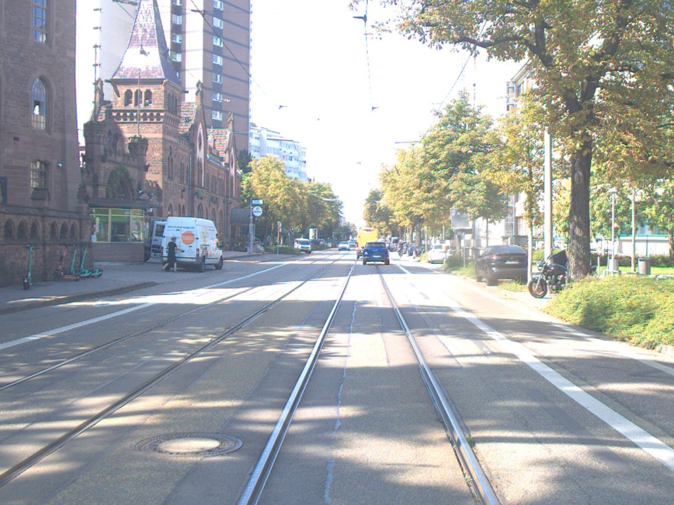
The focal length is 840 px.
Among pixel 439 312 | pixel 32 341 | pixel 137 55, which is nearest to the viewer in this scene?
pixel 32 341

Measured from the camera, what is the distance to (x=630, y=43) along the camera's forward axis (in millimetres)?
21336

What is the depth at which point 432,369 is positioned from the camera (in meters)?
10.0

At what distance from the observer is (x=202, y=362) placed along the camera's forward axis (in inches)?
407

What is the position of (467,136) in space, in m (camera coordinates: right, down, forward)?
(7.76, -6.59, 49.25)

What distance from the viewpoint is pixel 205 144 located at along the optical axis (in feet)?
239

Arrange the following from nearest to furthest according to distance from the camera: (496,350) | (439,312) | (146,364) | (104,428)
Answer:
1. (104,428)
2. (146,364)
3. (496,350)
4. (439,312)

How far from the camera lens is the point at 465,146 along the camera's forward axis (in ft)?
160

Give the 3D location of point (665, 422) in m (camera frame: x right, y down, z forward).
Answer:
(2.79, 1.38, 6.99)

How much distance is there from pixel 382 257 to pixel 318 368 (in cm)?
4527

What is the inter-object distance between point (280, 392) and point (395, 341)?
4458 mm

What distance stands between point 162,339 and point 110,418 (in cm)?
560

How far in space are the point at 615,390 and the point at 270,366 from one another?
157 inches

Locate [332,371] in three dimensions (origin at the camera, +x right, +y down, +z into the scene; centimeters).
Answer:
(-5, 131, 975)

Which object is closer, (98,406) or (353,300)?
(98,406)

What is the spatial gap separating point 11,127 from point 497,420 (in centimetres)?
3574

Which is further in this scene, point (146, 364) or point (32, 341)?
point (32, 341)

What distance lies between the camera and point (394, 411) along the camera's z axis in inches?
294

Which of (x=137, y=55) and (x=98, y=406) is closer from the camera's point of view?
(x=98, y=406)

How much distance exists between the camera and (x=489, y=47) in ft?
70.2

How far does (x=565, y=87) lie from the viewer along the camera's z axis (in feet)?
66.9

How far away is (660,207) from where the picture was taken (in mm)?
47202

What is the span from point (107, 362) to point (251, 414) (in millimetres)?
3623
